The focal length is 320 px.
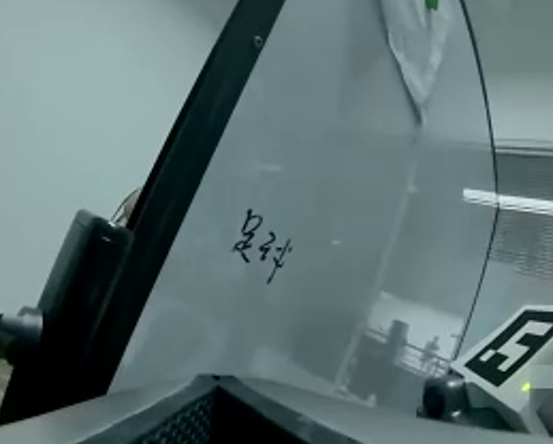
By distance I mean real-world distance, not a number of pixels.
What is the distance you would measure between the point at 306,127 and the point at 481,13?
9.296 ft

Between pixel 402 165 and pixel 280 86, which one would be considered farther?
pixel 402 165

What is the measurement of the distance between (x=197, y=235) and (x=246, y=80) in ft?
0.268

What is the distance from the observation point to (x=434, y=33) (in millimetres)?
358

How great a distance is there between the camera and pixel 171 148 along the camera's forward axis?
131 mm

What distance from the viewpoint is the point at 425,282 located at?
475 millimetres

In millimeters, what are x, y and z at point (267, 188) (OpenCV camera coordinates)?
(-4, -18, 179)

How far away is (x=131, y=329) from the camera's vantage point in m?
0.129

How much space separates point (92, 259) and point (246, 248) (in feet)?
0.287

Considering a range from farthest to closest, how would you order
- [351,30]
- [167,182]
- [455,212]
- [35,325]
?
[455,212], [351,30], [167,182], [35,325]

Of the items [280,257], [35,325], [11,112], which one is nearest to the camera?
[35,325]

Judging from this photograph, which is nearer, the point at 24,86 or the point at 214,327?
the point at 214,327

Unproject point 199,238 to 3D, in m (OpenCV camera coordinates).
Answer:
(-0.036, 0.008, 0.150)

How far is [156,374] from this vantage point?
0.144 metres

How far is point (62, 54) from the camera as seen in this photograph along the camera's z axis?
1479 millimetres

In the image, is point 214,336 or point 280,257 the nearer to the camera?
point 214,336

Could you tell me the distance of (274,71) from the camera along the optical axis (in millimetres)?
168

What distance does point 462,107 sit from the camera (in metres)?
0.501

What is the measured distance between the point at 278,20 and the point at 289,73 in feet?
0.101

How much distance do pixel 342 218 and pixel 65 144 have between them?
6.249ft

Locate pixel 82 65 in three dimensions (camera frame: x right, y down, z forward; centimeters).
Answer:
(-112.1, -95.3, 157.7)

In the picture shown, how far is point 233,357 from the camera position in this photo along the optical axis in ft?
0.604

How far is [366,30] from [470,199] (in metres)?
0.546
